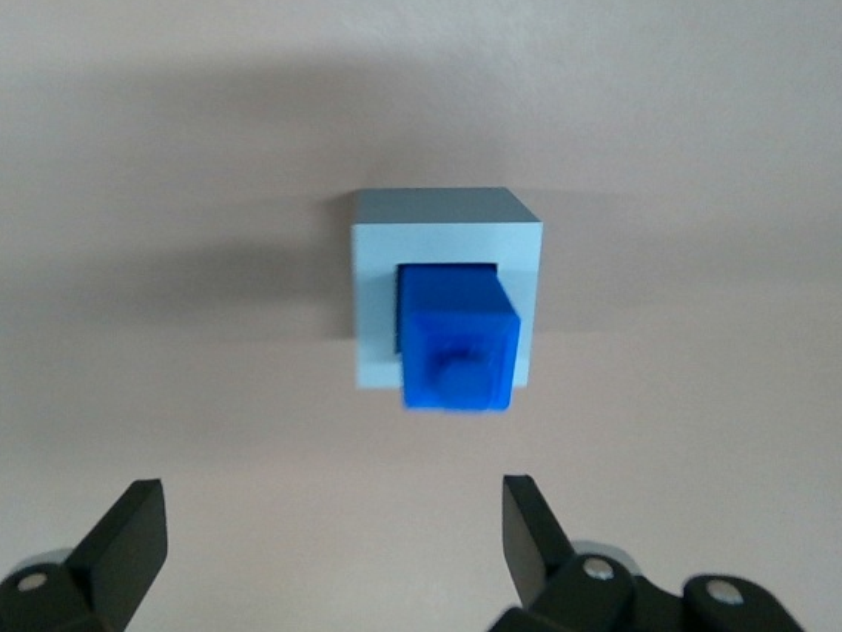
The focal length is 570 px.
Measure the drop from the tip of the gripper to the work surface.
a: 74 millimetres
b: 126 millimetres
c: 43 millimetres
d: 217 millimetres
d
